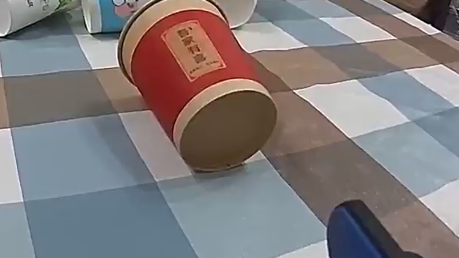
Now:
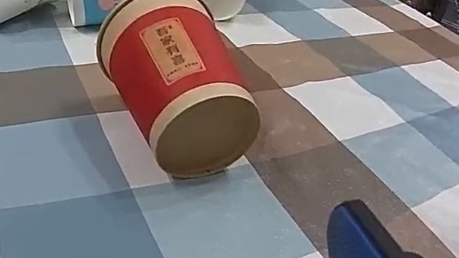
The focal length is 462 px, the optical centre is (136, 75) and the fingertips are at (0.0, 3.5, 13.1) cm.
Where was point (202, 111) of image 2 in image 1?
[224, 105]
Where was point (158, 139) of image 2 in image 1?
[181, 133]
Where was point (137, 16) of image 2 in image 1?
[158, 19]
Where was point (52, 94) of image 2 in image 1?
[74, 95]
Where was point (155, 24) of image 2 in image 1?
[175, 26]
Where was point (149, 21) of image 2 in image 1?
[170, 23]
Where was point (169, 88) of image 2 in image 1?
[192, 84]
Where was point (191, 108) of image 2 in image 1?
[214, 102]
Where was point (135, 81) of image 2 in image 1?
[158, 80]
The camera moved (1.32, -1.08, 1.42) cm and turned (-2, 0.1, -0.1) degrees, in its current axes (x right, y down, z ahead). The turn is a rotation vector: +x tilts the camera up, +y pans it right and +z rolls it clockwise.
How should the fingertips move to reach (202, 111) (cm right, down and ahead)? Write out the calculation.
In image 1: (224, 105)
Lens distortion: small
With the camera's turn undone = (224, 105) rotated by (2, -0.1, 0.1) degrees = (223, 89)
Parallax in y = 89 - 111 = -22 px
Pixels from centre = 89 - 75 = 14 px
Depth = (focal length × move down - pixels from centre × move ahead) / parallax = (462 × (-1.08) - 14 × 1.42) / (-22) = (-498.96 - 19.88) / (-22) = -518.84 / (-22) = 23.6 cm
Right of the camera = (x - centre x) × depth / focal length = (202 - 136) × 23.6 / 462 = 3.4 cm
Down from the camera = (y - centre y) × depth / focal length = (111 - 75) × 23.6 / 462 = 1.8 cm
From the fingertips = (right, down, depth) - fingertips = (3.4, 1.8, 23.6) - (0.0, 3.5, 13.1) = (3.4, -1.7, 10.5) cm
Between the fingers? no
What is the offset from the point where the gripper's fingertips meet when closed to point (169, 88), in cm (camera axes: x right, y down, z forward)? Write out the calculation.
In image 1: (192, 84)
Lens distortion: small
With the camera's turn undone = (192, 84) rotated by (2, -0.1, 0.1) degrees = (191, 68)
Parallax in x = 191 - 169 = 22 px
Pixels from centre = 191 - 136 = 55 px
Depth = (focal length × move right - pixels from centre × move ahead) / parallax = (462 × 1.32 - 55 × 1.42) / 22 = (609.84 - 78.1) / 22 = 531.74 / 22 = 24.2 cm
Right of the camera = (x - centre x) × depth / focal length = (169 - 136) × 24.2 / 462 = 1.7 cm
Down from the camera = (y - centre y) × depth / focal length = (88 - 75) × 24.2 / 462 = 0.7 cm
From the fingertips = (right, down, depth) - fingertips = (1.7, 0.7, 24.2) - (0.0, 3.5, 13.1) = (1.7, -2.8, 11.1) cm
Between the fingers? no
